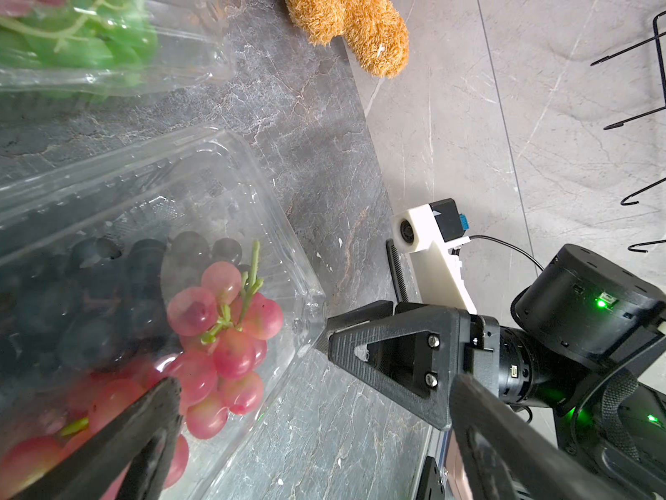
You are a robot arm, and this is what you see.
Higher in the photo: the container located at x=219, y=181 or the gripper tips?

The container located at x=219, y=181.

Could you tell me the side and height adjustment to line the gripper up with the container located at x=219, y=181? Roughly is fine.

Left 7 centimeters, up 3 centimeters.

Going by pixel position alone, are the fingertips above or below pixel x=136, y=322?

Below.

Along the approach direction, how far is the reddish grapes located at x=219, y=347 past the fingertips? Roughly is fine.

4 centimeters.

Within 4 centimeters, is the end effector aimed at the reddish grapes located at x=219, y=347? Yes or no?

No.

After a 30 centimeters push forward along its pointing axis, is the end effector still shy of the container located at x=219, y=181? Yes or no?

No.

